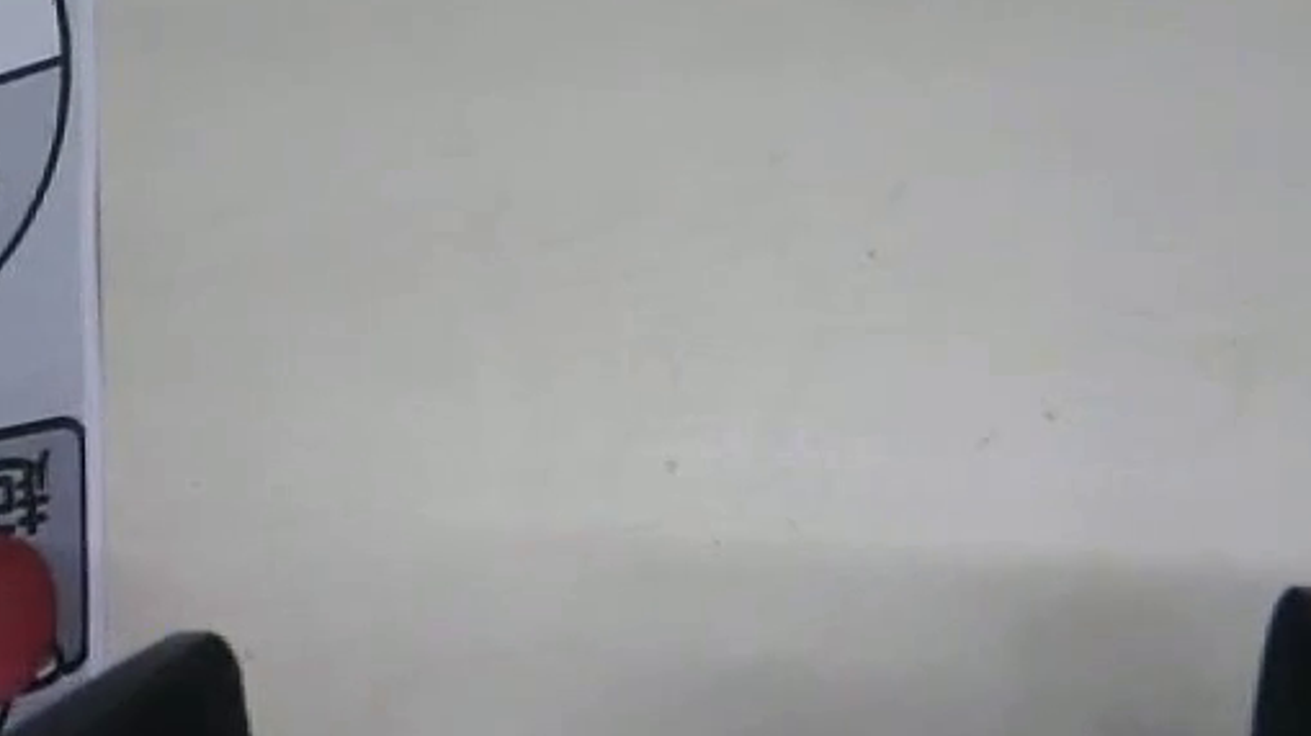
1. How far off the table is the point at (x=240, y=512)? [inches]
0 inches
